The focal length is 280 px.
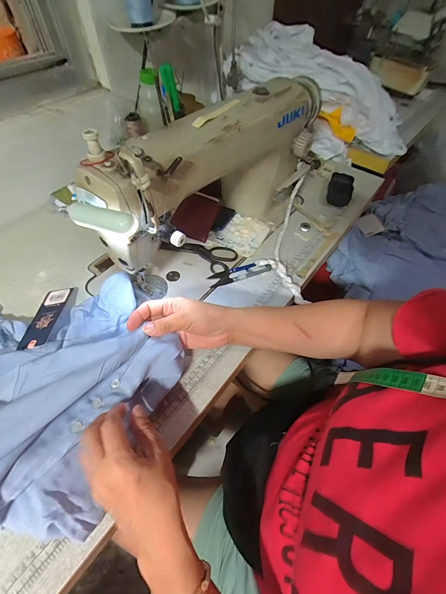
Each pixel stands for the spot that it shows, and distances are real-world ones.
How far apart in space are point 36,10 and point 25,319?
0.547 meters

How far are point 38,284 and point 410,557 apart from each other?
0.558 m

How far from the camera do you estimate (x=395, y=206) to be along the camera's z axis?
0.820 m

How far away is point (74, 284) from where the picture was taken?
480mm

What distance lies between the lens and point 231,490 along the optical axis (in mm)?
426

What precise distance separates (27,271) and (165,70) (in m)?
0.429

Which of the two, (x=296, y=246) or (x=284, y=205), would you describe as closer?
(x=296, y=246)

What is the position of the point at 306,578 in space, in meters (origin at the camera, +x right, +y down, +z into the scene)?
(0.065, 0.219, 0.217)

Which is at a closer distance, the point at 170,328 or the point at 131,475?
the point at 131,475

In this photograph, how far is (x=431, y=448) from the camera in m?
0.206

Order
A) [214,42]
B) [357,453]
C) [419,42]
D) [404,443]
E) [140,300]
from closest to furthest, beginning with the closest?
[404,443] < [357,453] < [140,300] < [214,42] < [419,42]

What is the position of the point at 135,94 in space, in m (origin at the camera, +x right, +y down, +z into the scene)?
(-0.195, -0.455, 0.627)

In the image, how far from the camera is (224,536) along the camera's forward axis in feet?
1.392

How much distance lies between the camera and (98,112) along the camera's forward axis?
60.1cm

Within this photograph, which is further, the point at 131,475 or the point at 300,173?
the point at 300,173

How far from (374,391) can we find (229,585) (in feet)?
1.120

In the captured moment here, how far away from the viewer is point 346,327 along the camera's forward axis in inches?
14.88

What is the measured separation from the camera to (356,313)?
0.388 meters

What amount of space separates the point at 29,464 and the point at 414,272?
73.5 cm

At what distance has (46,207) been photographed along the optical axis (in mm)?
600

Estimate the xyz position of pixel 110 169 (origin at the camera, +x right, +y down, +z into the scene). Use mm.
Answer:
(-120, -136, 297)

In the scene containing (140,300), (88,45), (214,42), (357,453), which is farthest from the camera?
(214,42)

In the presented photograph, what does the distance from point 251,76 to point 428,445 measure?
84.9 centimetres
